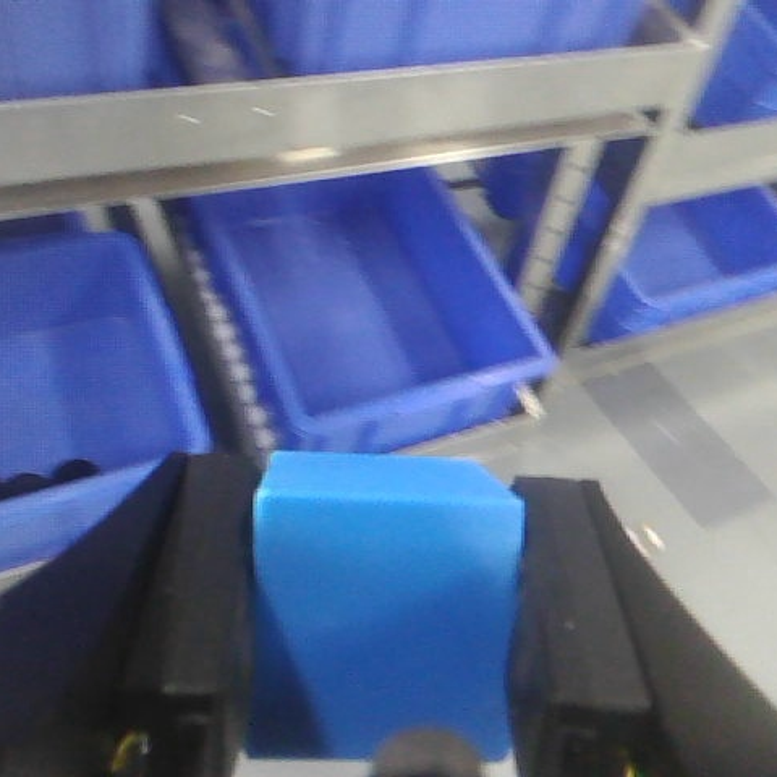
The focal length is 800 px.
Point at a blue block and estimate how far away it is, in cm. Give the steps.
Position in the image: (386, 601)
Edges: (383, 741), (390, 455)
Apparent span = sqrt((390 - 383)**2 + (741 - 455)**2) = 286 px
Physical span ~ 4.0 cm
Distance = focal length * physical span / apparent span = 800 * 4.0 / 286 = 11.2 cm
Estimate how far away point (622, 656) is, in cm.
7.8
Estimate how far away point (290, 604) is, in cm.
10.5
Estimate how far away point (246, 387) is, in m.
1.045
